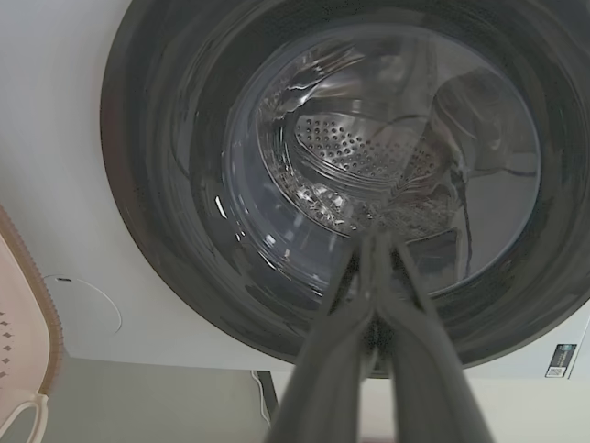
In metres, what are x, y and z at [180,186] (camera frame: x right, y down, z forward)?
(-0.115, -0.037, 0.492)

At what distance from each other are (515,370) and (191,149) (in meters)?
0.50

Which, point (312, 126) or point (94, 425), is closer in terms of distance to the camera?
point (312, 126)

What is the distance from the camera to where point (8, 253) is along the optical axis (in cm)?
50.8

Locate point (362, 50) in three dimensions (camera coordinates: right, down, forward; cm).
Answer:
(6.4, -16.4, 42.4)

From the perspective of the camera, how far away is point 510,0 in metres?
0.33

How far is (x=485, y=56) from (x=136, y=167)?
1.149ft

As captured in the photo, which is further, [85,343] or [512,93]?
[85,343]

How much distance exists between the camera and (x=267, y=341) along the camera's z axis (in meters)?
0.58

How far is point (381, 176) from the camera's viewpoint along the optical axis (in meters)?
0.51

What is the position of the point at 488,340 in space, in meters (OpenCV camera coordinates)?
(0.223, 0.139, 0.497)

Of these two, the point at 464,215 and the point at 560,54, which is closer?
the point at 560,54

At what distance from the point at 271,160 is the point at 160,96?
127 mm

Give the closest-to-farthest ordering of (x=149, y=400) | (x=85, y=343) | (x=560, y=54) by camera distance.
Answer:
(x=560, y=54) → (x=85, y=343) → (x=149, y=400)

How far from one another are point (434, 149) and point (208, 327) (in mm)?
395

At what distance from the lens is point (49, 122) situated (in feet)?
1.73

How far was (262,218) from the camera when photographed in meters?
0.54

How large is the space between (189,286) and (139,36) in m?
0.27

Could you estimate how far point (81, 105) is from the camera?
50.5 centimetres

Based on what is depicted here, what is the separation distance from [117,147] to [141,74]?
0.263ft

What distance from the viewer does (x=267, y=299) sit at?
55.8 centimetres

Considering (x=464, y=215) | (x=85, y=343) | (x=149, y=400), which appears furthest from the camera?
(x=149, y=400)

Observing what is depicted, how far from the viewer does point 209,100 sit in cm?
44.5
